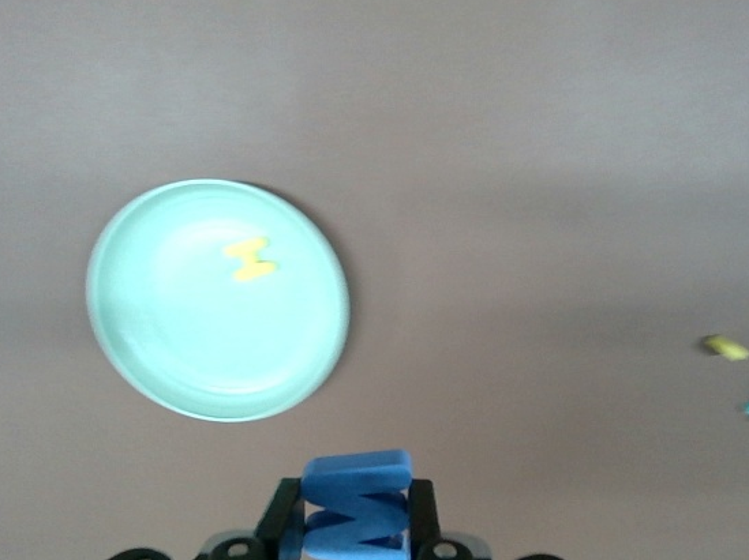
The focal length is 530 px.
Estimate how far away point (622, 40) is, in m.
0.388
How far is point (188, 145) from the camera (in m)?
0.400
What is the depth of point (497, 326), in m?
0.457
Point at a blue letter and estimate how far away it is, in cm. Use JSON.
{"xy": [356, 499], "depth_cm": 14.3}
